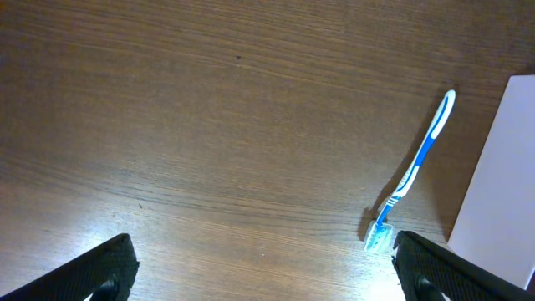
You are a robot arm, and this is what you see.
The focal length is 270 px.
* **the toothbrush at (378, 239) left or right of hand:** right
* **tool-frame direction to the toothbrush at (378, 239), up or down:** down
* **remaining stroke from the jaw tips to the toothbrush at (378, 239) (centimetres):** 16
